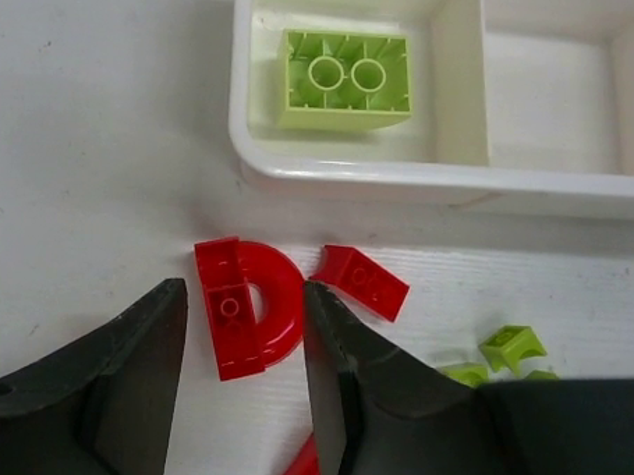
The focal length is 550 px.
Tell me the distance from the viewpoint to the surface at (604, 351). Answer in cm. 24.0 centimeters.
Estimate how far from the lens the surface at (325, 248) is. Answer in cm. 21.6 centimeters.
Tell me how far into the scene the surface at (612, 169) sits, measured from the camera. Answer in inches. 9.8 inches.
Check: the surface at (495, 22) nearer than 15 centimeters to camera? No.
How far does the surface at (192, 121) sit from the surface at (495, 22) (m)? 0.136 meters.
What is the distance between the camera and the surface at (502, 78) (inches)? 9.5 inches.
